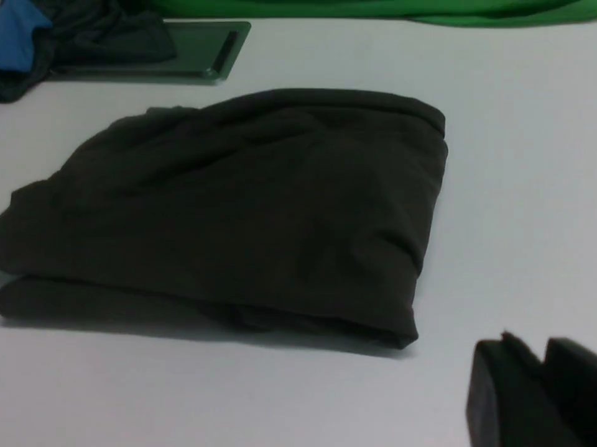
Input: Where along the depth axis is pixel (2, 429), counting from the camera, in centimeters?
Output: 36.6cm
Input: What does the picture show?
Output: A dark folded piece of cloth lies on a white surface, with more fabric and a green tray-like object behind it.
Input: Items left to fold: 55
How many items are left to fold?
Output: 55 items
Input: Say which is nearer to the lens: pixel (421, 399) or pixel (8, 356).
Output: pixel (421, 399)
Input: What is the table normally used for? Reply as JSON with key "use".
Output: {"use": "holding things on a flat surface"}
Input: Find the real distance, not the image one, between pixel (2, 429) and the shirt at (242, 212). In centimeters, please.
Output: 21.0cm
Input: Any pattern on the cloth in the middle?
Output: No, it looks plain, with no visible pattern.
